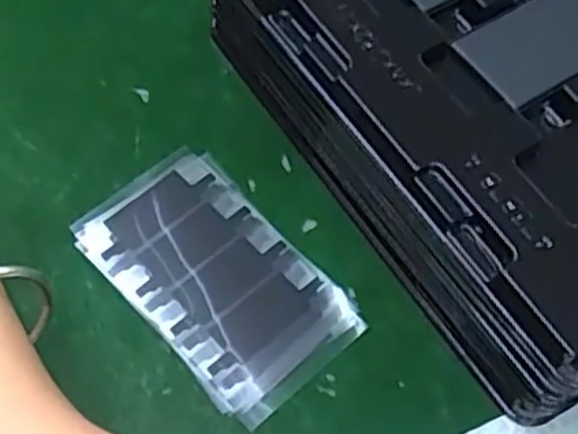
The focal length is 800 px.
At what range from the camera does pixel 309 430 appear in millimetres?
282

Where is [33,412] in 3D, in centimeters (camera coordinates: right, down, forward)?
(-6.5, 5.0, 19.7)

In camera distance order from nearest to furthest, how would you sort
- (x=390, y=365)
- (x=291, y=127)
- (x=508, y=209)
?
1. (x=508, y=209)
2. (x=390, y=365)
3. (x=291, y=127)

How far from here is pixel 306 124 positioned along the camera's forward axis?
0.327 metres

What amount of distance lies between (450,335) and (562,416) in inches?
1.89

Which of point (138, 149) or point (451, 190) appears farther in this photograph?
point (138, 149)

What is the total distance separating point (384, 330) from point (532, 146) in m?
0.084

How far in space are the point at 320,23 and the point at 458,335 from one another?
125 mm

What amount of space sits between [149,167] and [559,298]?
0.552ft

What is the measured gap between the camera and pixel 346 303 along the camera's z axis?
30.7 centimetres

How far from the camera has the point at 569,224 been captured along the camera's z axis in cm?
26.7

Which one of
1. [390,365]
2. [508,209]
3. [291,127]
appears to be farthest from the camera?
[291,127]

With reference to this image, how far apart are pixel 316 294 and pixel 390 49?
0.094 m

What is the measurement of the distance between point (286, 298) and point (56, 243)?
0.094m

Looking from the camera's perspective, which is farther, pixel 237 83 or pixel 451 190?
pixel 237 83

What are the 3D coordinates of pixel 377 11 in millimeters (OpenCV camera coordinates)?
(32, -76, 311)

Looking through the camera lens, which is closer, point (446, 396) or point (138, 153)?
point (446, 396)

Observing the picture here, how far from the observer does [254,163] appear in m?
0.338

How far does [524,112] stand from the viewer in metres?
0.295

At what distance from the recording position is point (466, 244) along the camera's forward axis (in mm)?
270

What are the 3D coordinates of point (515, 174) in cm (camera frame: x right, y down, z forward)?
(7.5, -1.4, 27.6)

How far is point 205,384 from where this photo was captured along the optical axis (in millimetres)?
288

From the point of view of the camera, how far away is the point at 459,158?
0.277 meters
